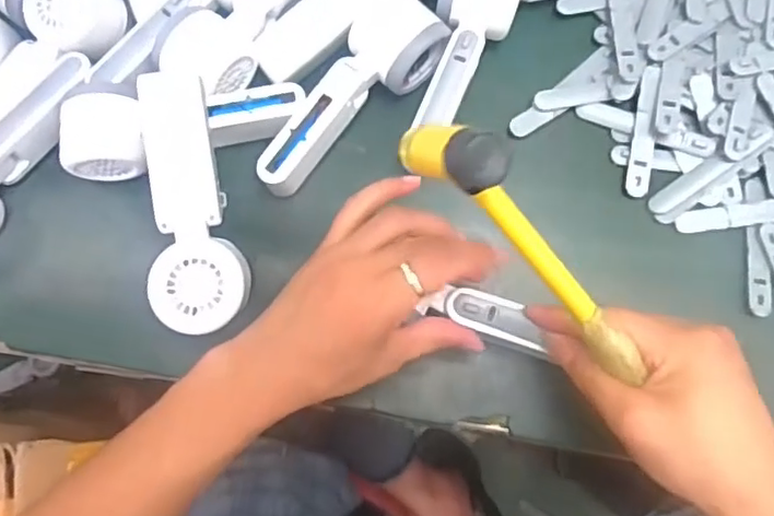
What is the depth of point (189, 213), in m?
0.39
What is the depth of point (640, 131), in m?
0.46
